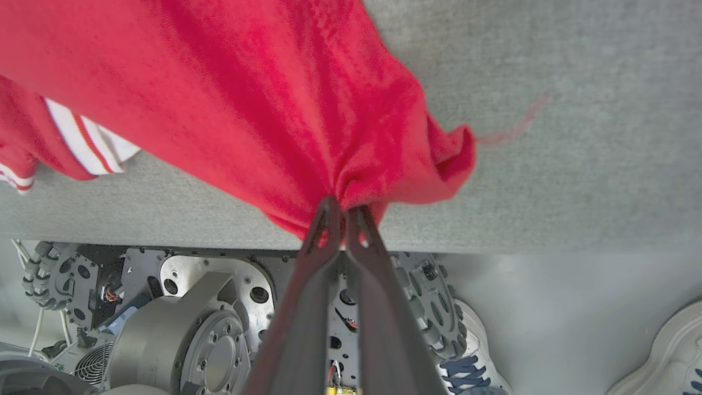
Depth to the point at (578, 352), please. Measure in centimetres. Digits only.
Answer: 48.7
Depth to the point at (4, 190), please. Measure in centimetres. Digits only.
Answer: 17.3
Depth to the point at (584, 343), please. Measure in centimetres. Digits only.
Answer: 48.0
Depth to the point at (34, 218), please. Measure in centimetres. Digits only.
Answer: 18.0
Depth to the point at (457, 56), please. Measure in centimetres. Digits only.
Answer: 10.1
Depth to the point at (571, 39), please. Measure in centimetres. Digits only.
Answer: 9.4
